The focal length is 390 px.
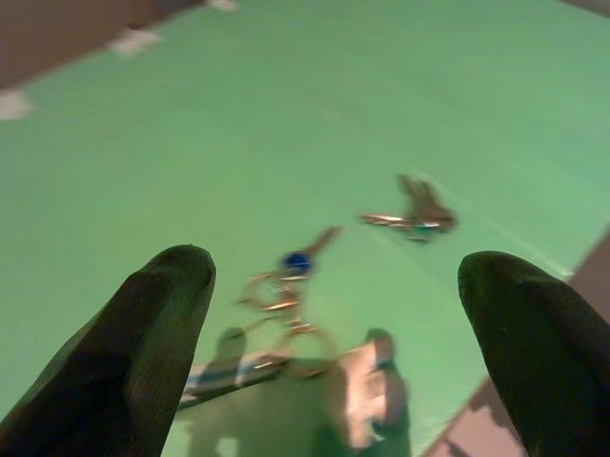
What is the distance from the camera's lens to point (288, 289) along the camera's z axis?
215 millimetres

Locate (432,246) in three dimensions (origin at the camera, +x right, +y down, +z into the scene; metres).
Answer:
(0.072, 0.011, 0.226)

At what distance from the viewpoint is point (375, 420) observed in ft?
0.560

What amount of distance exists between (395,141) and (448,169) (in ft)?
0.140

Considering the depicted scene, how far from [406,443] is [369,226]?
116 millimetres

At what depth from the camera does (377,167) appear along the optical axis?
0.860 ft

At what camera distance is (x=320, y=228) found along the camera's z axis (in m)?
0.237

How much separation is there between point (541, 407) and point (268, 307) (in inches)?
6.09

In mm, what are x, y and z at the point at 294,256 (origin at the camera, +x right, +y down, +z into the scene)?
(-8, 17, 226)

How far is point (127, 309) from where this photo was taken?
0.068 m

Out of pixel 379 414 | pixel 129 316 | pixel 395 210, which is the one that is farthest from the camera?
pixel 395 210

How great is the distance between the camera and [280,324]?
0.672 ft

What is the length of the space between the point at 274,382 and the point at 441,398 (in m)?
0.080

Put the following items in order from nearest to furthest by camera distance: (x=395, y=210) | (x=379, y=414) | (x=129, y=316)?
(x=129, y=316)
(x=379, y=414)
(x=395, y=210)

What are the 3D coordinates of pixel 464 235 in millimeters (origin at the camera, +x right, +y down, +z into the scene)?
(92, 5, 229)

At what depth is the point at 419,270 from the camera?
0.216 meters

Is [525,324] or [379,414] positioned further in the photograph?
[379,414]

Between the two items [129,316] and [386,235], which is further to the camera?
[386,235]

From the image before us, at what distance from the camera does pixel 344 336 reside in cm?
19.8

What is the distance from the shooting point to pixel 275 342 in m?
0.200

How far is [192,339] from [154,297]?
0.83 inches

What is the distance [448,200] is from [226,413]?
0.176m

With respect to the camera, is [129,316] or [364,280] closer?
[129,316]
